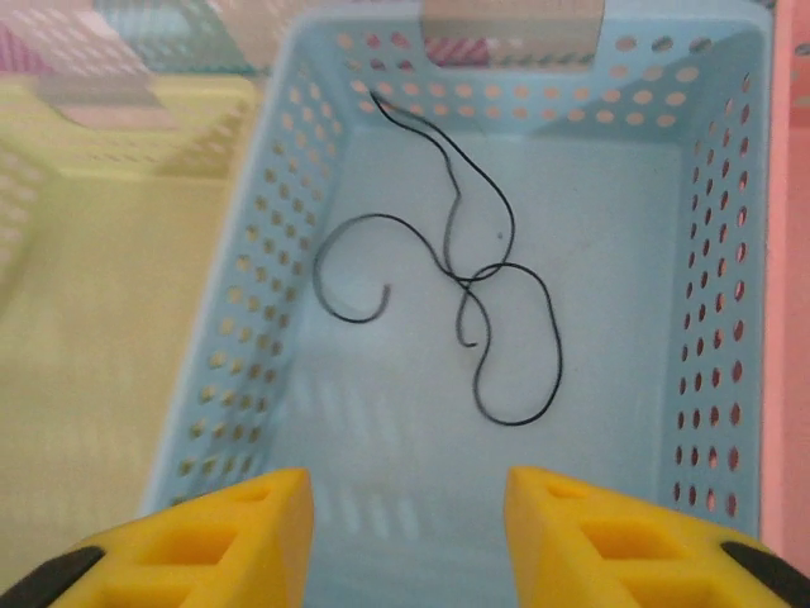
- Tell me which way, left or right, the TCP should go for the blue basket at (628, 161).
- Right, I think.
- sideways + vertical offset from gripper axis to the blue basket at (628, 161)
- It's 12.2cm right and 2.4cm up.
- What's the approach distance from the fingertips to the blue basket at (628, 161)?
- It's 20.7cm.
